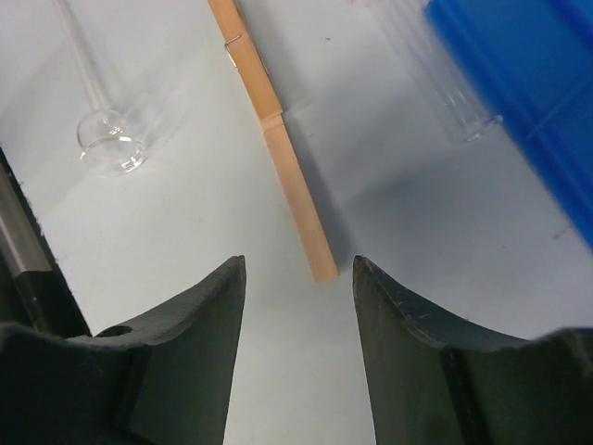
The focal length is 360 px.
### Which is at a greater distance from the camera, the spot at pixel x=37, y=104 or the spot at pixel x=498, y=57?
Probably the spot at pixel x=37, y=104.

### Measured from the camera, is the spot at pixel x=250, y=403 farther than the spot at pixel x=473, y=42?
Yes

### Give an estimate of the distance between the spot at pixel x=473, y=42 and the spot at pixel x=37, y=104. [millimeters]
Best guess: 279 millimeters.

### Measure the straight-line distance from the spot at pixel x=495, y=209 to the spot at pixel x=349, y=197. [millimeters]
It comes to 70 millimeters.

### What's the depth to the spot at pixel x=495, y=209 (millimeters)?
Approximately 171 millimeters.

